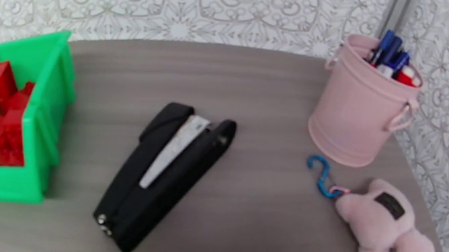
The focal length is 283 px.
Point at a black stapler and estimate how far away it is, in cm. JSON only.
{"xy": [163, 175], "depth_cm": 20.8}
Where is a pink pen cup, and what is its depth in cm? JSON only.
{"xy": [358, 110], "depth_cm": 25.0}
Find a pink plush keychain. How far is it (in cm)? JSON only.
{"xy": [385, 222], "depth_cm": 20.9}
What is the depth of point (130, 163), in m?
0.214
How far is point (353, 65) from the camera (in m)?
0.233
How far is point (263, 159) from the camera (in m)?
0.277
